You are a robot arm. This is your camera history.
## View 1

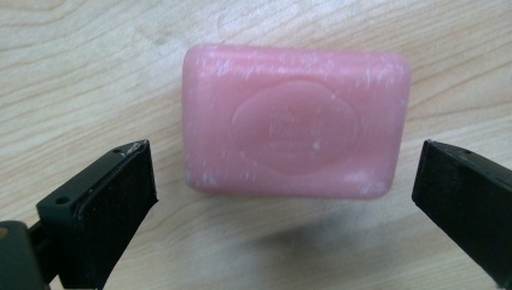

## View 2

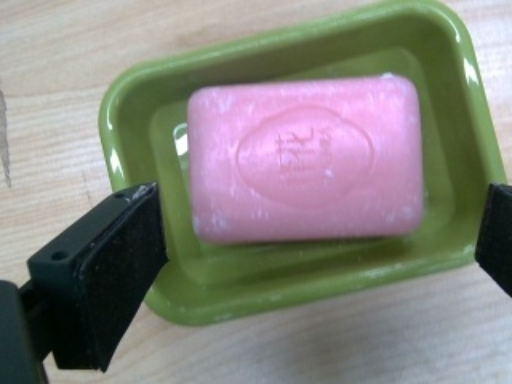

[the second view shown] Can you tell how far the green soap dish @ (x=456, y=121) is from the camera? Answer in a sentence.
It's about 115 mm away.
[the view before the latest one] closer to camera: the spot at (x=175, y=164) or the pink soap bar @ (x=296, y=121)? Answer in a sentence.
The pink soap bar @ (x=296, y=121) is nearer.
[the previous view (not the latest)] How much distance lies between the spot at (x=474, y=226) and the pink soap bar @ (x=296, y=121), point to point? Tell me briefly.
About 51 mm.
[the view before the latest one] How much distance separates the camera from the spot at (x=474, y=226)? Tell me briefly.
Roughly 54 mm.
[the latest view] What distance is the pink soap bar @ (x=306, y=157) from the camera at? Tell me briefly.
Close to 108 mm.
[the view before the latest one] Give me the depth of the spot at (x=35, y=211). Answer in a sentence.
The spot at (x=35, y=211) sits about 127 mm away.
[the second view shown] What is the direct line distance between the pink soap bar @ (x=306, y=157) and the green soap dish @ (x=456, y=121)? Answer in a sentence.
I'd say 57 mm.
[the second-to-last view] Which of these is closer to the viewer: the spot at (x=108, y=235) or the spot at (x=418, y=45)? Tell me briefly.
The spot at (x=108, y=235), by the look of it.
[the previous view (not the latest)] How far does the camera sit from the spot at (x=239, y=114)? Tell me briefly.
Looks like 84 mm.
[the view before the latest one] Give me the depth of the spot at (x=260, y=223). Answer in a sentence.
The depth is 125 mm.
